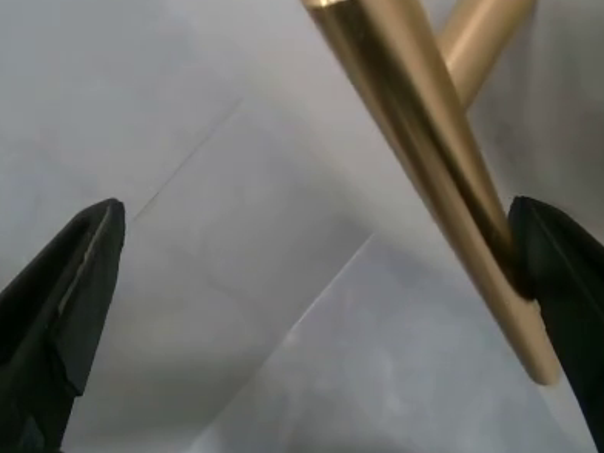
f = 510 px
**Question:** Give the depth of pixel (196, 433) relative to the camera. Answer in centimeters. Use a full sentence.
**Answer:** In camera coordinates, pixel (196, 433) has a depth of 88.6cm.

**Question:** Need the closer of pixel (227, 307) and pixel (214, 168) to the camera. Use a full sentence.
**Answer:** Between pixel (227, 307) and pixel (214, 168), the one closer to the camera is pixel (214, 168).

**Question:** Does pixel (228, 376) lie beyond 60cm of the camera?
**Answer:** Yes.

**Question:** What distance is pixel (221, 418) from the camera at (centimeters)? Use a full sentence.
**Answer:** From the viewpoint of this photo, pixel (221, 418) is 90.9cm away.

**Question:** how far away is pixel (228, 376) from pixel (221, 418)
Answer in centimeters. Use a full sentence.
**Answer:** Between pixel (221, 418) and pixel (228, 376), the distance is 10.7cm.

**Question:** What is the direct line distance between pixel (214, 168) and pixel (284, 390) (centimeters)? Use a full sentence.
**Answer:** The Euclidean distance from pixel (214, 168) to pixel (284, 390) measures 44.2cm.

